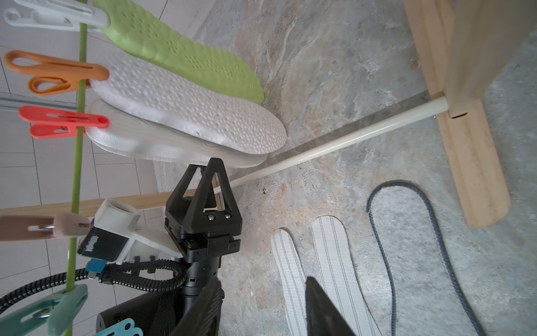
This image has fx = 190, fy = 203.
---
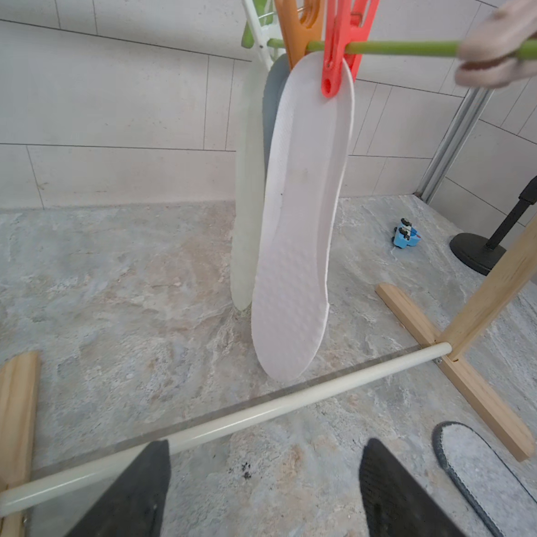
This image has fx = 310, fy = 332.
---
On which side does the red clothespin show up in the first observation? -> left
